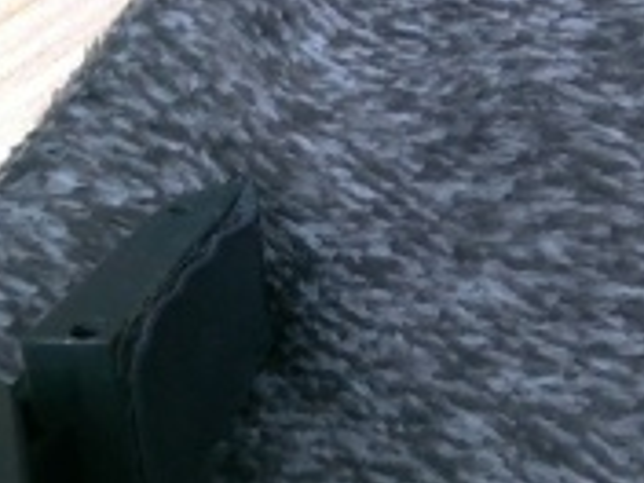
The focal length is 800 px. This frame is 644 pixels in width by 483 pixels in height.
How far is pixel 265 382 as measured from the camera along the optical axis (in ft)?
0.317

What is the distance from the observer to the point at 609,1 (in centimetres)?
10.5

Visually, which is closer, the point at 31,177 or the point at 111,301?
the point at 111,301

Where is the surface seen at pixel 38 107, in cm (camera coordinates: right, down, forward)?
(-3.9, -1.9, 12.0)

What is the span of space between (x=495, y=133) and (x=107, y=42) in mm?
53

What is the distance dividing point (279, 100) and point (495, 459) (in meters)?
0.052

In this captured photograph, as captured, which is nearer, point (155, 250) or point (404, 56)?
point (155, 250)

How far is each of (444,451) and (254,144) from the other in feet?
0.145

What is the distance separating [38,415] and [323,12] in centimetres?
6.5

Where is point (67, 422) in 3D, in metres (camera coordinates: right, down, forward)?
(-0.020, 0.015, 0.070)

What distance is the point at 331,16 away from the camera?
0.364ft

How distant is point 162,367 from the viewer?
0.074 meters

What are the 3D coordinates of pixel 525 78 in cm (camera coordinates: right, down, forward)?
(2.7, -2.1, 10.1)

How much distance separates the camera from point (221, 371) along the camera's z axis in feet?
0.274

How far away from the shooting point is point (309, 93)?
105mm

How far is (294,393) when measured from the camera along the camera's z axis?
0.096m

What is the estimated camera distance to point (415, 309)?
0.095 meters

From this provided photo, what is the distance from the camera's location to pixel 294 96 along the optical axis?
0.345 feet

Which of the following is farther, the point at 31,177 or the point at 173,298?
the point at 31,177

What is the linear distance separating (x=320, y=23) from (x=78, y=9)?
1.78 inches
